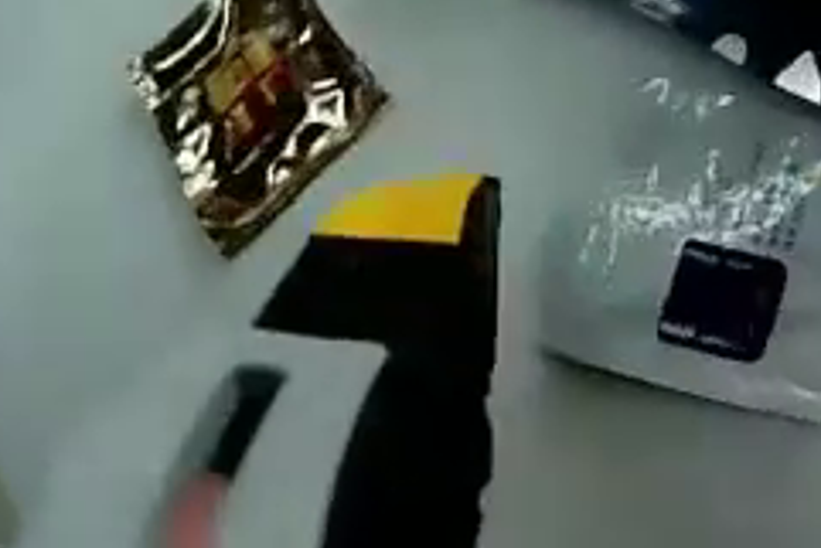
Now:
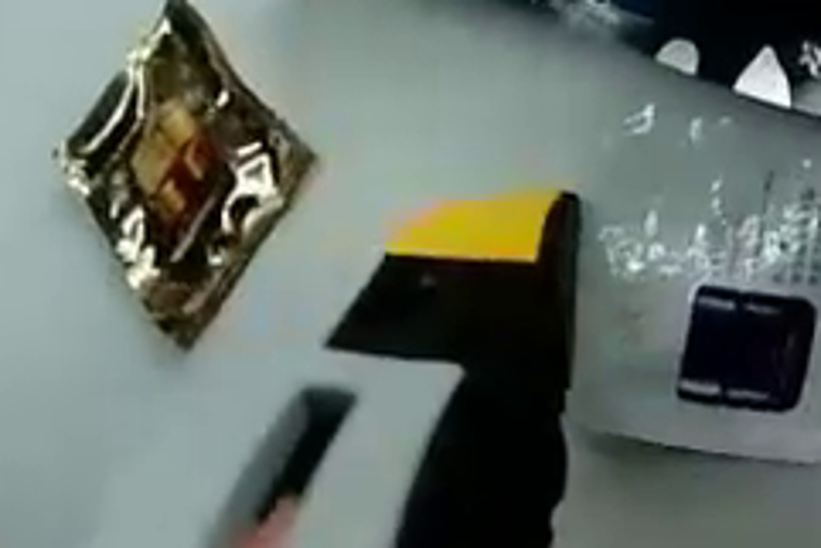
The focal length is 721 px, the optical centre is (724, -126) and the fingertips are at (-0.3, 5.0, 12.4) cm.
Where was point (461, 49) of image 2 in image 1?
[536, 18]
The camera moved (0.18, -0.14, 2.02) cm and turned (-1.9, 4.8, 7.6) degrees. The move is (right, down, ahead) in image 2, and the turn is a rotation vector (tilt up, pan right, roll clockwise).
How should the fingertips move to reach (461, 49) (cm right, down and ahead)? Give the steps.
Same point in image 1: (536, 18)
Lens distortion: too large to triangulate
Depth ≈ 13.9 cm
Right of the camera ≈ -5.4 cm
Down from the camera ≈ 3.6 cm
Offset = (right, down, depth) - fingertips = (-5.4, 3.6, 13.9) - (-0.3, 5.0, 12.4) = (-5.1, -1.4, 1.5) cm
Between the fingers? no
